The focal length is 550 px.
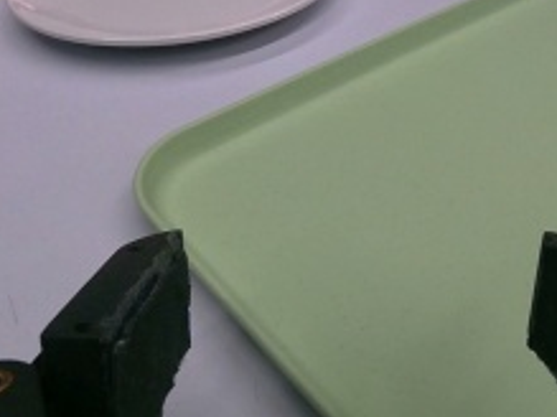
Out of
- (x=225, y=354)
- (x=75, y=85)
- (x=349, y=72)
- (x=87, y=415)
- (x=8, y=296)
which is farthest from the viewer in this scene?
(x=75, y=85)

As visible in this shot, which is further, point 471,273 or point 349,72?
point 349,72

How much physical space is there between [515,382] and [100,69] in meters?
0.256

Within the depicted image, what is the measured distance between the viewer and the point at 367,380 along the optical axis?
16.1 cm

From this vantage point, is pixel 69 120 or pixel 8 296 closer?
pixel 8 296

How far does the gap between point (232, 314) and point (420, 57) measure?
0.181m

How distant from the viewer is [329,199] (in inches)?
8.52

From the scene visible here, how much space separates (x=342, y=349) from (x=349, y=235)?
0.158ft

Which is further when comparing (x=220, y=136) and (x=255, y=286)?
(x=220, y=136)

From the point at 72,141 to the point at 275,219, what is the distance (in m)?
0.113

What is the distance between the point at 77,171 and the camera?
0.246 meters

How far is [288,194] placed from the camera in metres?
0.220

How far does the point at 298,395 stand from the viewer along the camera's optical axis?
16.2 centimetres

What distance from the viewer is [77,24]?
1.105ft

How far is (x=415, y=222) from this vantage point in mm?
205

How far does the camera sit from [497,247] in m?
0.193

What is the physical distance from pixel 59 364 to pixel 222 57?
0.260m

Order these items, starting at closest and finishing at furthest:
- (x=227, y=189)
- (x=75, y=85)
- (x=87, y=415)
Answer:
(x=87, y=415) < (x=227, y=189) < (x=75, y=85)

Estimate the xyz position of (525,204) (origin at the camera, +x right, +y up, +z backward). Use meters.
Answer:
(0.095, 0.001, -0.207)

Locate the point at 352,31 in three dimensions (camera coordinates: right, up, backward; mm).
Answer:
(43, 101, -320)

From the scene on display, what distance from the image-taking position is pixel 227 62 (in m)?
0.305

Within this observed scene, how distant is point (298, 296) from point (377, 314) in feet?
0.089

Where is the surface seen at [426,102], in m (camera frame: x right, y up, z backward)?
(0.070, 0.050, -0.259)
